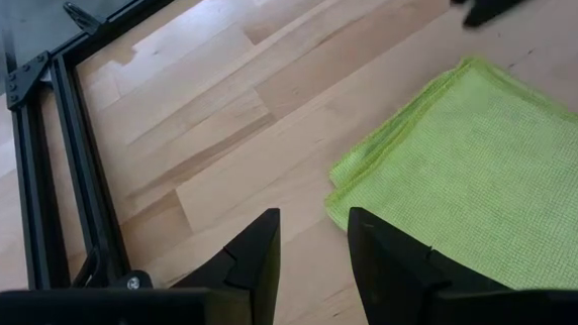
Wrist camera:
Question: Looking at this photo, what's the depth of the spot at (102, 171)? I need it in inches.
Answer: 12.2in

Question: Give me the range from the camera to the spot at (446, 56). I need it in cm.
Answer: 26.6cm

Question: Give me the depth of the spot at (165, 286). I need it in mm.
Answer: 245mm

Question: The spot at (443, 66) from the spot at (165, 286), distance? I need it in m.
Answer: 0.277m

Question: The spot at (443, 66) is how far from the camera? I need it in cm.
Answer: 26.3cm

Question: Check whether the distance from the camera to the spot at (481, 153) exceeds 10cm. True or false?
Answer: true

